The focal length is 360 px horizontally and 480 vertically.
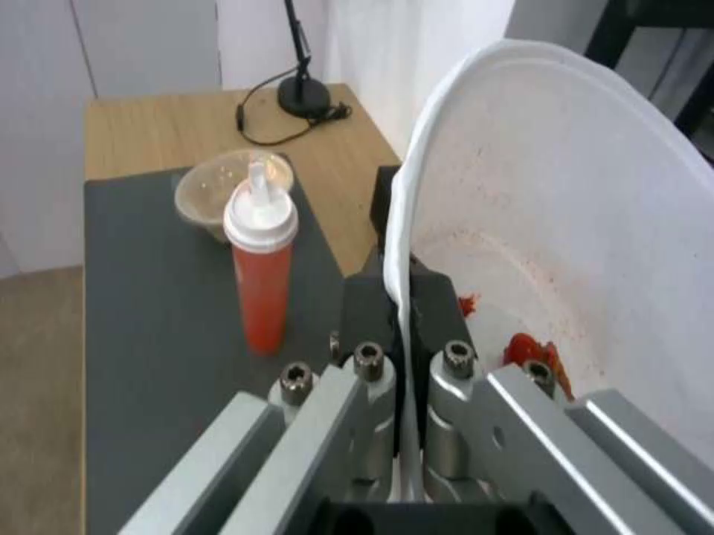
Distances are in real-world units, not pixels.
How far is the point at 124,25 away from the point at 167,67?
148mm

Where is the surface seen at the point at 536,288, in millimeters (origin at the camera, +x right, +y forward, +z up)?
(106, 214, -10)

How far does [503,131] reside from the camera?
0.600ft

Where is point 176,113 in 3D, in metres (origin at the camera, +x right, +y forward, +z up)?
(-0.428, 0.848, 0.272)

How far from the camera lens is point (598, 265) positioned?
202 mm

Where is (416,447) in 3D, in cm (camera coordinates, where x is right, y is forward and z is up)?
(1.6, 10.2, -3.8)

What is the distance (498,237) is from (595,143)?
0.195 ft

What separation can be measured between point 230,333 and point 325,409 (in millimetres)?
522

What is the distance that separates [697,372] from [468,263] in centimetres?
11.5

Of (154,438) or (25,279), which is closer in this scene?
(154,438)

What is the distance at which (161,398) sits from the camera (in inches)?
19.07

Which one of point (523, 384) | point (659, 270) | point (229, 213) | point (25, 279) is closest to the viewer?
point (523, 384)

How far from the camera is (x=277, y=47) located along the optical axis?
1.308m

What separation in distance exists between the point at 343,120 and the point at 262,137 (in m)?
0.234

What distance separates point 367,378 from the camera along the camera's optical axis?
88 millimetres

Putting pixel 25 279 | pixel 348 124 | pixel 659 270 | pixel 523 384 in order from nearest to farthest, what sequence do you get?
pixel 523 384 < pixel 659 270 < pixel 348 124 < pixel 25 279

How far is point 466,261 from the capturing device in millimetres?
206

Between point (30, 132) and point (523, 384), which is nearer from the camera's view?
point (523, 384)

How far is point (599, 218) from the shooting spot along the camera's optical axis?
0.197 meters

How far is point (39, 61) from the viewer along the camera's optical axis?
1.091 meters

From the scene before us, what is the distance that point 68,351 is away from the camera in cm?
129.7

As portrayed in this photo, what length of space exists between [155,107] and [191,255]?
0.398 m
